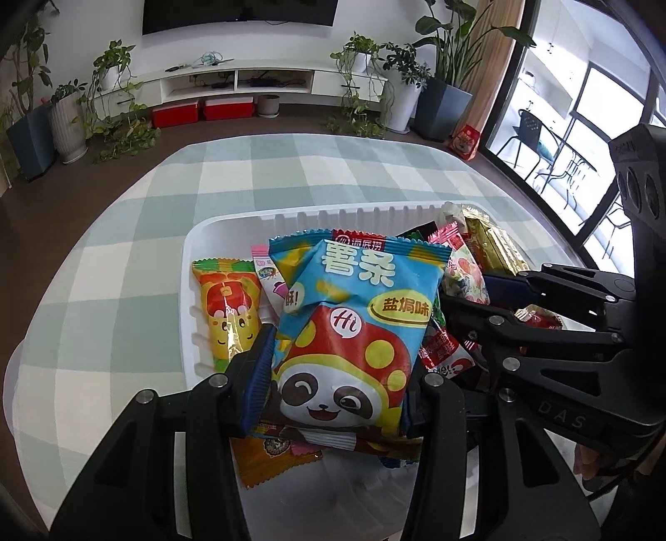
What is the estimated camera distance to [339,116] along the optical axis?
5.737ft

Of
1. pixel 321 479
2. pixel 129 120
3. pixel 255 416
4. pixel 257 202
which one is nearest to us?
pixel 255 416

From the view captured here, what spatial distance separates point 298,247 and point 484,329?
9.6 centimetres

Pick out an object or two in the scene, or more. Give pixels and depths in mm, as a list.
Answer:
- blue panda-printed crisp packet (354, 325): 87 mm
- pink-edged wrapper (267, 271): 133 mm
- orange foil packet (271, 462): 93 mm

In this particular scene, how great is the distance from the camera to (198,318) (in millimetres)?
117

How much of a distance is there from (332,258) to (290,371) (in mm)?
47

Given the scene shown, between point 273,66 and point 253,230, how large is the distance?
65.44 inches

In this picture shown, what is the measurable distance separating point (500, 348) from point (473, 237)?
0.095 meters

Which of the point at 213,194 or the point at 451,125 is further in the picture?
the point at 451,125

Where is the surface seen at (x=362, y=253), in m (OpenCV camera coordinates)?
(0.015, -0.006, 0.104)

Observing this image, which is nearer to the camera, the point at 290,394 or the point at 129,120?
the point at 290,394

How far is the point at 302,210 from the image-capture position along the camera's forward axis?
0.580ft

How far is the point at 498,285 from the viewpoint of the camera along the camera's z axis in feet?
0.434

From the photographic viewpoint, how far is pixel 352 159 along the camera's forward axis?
28.9 centimetres

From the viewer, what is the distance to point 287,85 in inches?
58.78

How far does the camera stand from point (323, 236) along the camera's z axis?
0.384 ft

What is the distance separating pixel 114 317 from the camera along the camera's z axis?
0.126 metres

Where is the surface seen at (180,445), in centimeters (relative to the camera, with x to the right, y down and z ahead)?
(-7.4, 9.0, 9.1)
